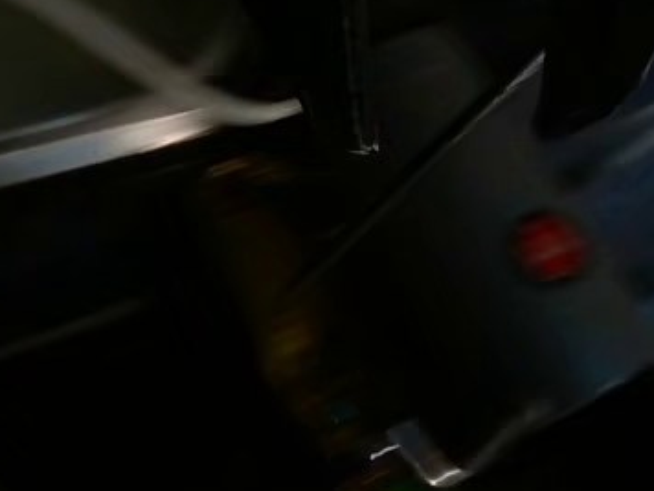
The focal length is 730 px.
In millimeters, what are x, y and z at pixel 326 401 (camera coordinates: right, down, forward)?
(0, 105, 495)

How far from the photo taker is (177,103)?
1.484ft

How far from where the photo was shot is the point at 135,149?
463 mm

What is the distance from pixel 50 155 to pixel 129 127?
47mm

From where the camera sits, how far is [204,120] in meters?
0.47

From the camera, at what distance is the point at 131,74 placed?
17.31 inches

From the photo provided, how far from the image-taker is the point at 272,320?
0.50 metres

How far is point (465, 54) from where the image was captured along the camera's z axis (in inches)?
17.67

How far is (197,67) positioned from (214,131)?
0.163 feet

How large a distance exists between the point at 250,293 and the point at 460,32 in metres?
0.22

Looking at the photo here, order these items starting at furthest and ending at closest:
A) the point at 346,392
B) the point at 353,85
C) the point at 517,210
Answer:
the point at 346,392 → the point at 517,210 → the point at 353,85

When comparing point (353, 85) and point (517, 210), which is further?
point (517, 210)

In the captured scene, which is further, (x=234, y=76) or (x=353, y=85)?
(x=234, y=76)

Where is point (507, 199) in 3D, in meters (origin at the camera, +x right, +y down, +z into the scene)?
(0.104, -0.027, 0.413)

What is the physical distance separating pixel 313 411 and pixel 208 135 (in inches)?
7.66

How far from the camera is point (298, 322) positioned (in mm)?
506

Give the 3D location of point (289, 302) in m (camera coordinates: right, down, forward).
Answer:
(-0.025, 0.039, 0.507)

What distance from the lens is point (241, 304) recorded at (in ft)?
1.68

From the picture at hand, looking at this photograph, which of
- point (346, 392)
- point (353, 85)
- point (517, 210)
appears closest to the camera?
point (353, 85)

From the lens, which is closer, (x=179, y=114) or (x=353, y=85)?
(x=353, y=85)

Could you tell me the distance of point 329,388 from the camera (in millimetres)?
500

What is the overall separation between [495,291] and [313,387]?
0.15m

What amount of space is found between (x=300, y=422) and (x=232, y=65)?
237 mm
